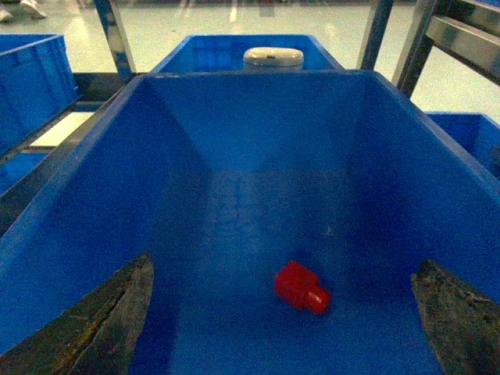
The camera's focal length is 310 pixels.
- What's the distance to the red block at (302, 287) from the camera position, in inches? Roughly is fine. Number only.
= 13
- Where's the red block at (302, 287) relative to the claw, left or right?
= right
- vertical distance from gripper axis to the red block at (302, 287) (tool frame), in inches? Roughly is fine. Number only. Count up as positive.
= -7
